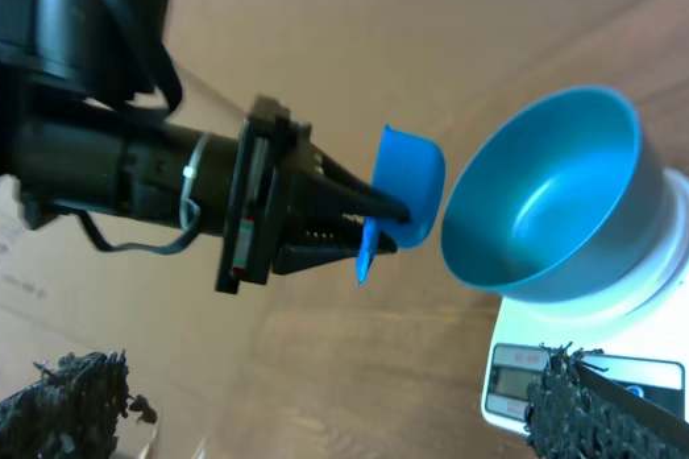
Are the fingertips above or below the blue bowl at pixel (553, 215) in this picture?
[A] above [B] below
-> B
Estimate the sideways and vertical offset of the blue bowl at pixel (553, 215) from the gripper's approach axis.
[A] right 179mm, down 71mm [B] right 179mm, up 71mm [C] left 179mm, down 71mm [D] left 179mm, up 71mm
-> A
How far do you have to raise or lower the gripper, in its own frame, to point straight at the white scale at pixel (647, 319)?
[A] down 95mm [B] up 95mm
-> A
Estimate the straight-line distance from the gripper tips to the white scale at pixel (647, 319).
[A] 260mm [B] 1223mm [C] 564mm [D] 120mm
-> A
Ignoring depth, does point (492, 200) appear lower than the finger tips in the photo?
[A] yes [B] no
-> B
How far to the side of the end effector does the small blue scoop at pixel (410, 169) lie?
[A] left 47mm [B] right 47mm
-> B
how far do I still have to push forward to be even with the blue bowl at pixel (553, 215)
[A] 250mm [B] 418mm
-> A
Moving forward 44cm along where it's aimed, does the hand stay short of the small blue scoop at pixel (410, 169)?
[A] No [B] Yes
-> A
